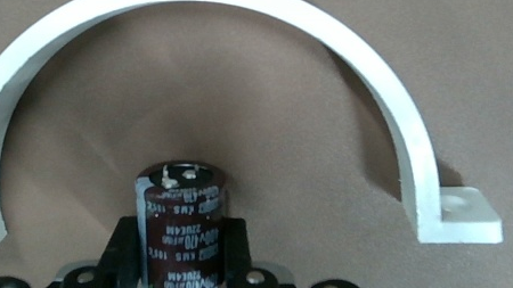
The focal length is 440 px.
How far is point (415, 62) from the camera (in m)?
0.149
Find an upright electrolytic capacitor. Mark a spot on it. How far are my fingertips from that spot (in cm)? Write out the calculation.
Where the fingertips would meet: pixel (181, 259), depth: about 16.4 cm
Upright electrolytic capacitor: pixel (179, 240), depth: about 13.7 cm
Ahead = object depth - fingertip depth = 13.7 - 16.4 = -2.7 cm
Right of the fingertips: about 0.1 cm
Down from the fingertips: about -1.6 cm
Distance = sqrt(ahead^2 + right^2 + down^2) = sqrt((-2.7)^2 + 0.1^2 + (-1.6)^2) = 3.1 cm
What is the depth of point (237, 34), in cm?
15.0
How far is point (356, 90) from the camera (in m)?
0.152
